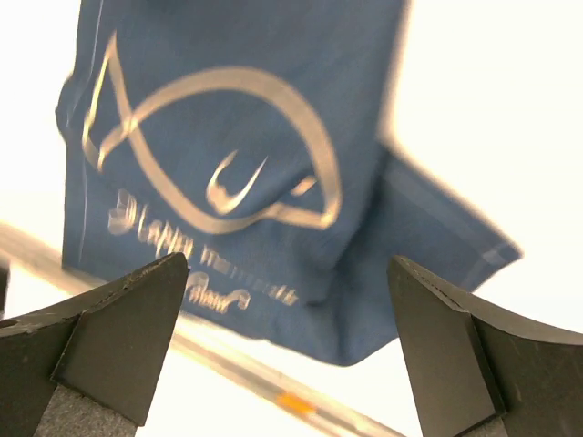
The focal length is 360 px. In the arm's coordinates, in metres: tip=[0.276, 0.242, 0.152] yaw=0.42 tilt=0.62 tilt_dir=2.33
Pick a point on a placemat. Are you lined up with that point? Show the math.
Placemat: at (246, 118)
Where the gripper would land if lowered vertically: (334, 191)
Offset right in the image ≈ -0.069 m
Offset up in the image ≈ 0.054 m
Image right, in the arm's axes = (cos(yaw), sin(yaw)) = (cos(0.42), sin(0.42)) = (0.913, 0.408)
Image up, in the arm's axes = (-sin(yaw), cos(yaw)) = (-0.408, 0.913)
Move = offset right * image right + offset up * image up = -0.069 * (0.913, 0.408) + 0.054 * (-0.408, 0.913) = (-0.085, 0.021) m
Target = tip + move = (0.276, 0.242) + (-0.085, 0.021) = (0.191, 0.263) m
Length of the move = sqrt((-0.085)^2 + 0.021^2) = 0.088 m
Lined up (within 0.02 m)? 0.088 >= 0.02, so no
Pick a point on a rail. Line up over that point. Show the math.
Rail: at (246, 365)
Where the gripper would land if lowered vertically: (334, 191)
Offset right in the image ≈ -0.084 m
Offset up in the image ≈ -0.181 m
Image right, in the arm's axes = (cos(yaw), sin(yaw)) = (cos(0.42), sin(0.42)) = (0.913, 0.408)
Image up, in the arm's axes = (-sin(yaw), cos(yaw)) = (-0.408, 0.913)
Move = offset right * image right + offset up * image up = -0.084 * (0.913, 0.408) + (-0.181) * (-0.408, 0.913) = (-0.003, -0.200) m
Target = tip + move = (0.276, 0.242) + (-0.003, -0.200) = (0.273, 0.042) m
Length of the move = sqrt((-0.003)^2 + (-0.200)^2) = 0.200 m
Lined up before moving (within 0.02 m)? 0.200 >= 0.02, so no
